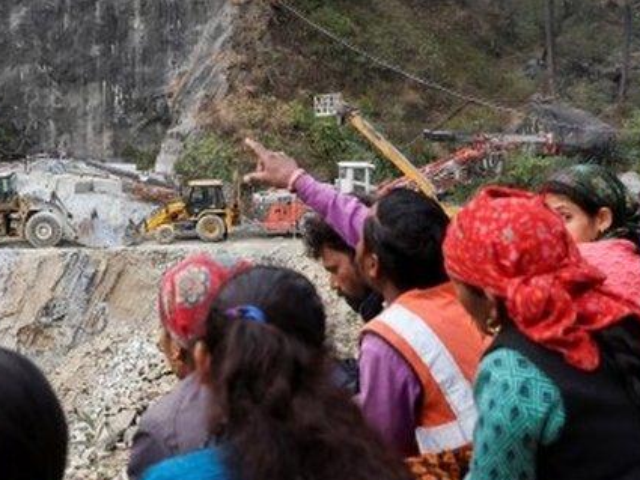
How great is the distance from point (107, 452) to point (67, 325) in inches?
297

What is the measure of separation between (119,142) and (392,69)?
580 centimetres

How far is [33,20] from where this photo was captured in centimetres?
2467

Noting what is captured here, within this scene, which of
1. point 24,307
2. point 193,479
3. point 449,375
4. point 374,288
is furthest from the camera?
point 24,307

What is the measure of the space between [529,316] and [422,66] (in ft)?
81.6

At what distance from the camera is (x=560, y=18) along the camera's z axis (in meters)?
29.1

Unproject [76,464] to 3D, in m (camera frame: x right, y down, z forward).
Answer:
(-1.96, 1.80, 10.38)

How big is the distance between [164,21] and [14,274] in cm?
834

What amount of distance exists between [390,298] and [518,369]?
1167mm

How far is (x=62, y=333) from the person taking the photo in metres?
18.3

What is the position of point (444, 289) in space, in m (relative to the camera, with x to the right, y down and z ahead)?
(0.30, 0.12, 3.21)

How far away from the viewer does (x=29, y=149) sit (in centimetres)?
2457

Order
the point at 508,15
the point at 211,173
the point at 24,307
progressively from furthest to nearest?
the point at 508,15 > the point at 211,173 > the point at 24,307

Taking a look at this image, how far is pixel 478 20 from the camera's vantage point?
29805mm

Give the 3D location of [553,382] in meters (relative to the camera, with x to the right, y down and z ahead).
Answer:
(0.41, 0.25, 2.36)

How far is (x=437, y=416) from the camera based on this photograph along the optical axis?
2.97 meters

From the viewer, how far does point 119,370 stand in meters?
15.6

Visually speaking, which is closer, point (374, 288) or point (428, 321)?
point (428, 321)

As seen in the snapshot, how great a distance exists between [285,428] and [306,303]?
0.47 meters

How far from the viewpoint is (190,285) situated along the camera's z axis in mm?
2954

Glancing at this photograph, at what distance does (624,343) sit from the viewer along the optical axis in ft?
8.01

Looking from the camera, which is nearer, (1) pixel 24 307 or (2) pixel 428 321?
(2) pixel 428 321

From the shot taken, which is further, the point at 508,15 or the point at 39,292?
the point at 508,15
